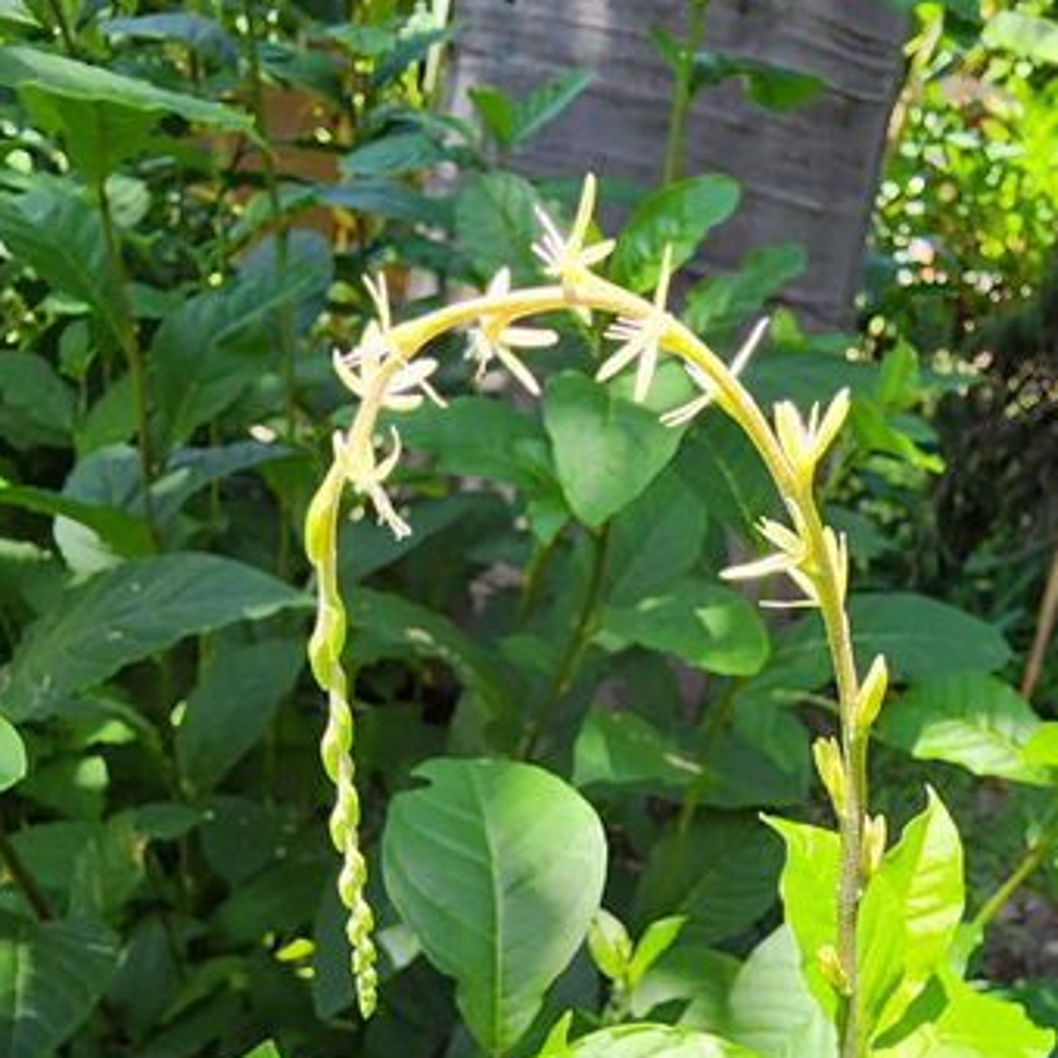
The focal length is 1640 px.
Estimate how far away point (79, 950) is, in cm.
73.8
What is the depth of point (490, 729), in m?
0.912
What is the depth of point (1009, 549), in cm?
268.2
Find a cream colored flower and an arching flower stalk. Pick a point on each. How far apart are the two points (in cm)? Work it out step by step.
Cream colored flower: at (642, 337), depth ≈ 34.4 cm
Arching flower stalk: at (782, 536), depth ≈ 35.0 cm
Offset across the image ≈ 5.1 cm
Depth offset = 35.0 − 34.4 = 0.6 cm
Total distance = √(offset across the image² + depth offset²) = √(5.1² + 0.6²) = 5.1 cm
